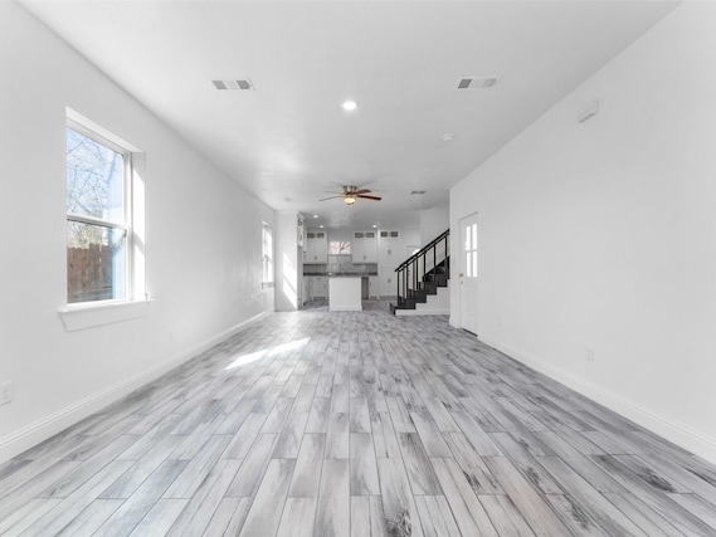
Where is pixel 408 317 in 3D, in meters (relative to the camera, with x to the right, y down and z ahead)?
(1.20, 1.19, 7.99)

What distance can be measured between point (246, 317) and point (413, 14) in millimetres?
5721

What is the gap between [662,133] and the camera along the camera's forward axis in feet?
7.27

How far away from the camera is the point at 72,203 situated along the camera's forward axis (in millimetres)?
2569

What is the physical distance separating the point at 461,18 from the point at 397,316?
670cm

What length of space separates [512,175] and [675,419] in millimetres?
2997

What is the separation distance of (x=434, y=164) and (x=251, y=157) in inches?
108

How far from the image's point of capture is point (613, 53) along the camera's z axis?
2517mm

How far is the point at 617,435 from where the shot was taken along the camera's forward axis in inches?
86.6

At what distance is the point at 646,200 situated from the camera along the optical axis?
7.69 feet

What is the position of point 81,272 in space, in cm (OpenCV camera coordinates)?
(-225, 3, 265)

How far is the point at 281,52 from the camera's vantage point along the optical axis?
2.43 metres

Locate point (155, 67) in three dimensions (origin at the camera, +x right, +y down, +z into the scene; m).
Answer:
(-1.61, -1.59, 2.59)

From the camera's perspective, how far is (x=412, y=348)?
4715mm

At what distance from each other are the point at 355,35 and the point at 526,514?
2916 millimetres

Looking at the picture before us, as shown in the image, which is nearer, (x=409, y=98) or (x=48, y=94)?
(x=48, y=94)

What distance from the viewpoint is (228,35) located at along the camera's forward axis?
88.9 inches

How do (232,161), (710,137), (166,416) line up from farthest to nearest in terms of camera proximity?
(232,161), (166,416), (710,137)

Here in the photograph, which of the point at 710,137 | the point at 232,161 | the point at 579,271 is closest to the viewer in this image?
the point at 710,137

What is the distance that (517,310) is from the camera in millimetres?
4092

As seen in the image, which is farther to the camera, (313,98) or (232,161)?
(232,161)

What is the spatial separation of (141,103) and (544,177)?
4.14 m

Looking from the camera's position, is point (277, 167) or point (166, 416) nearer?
point (166, 416)
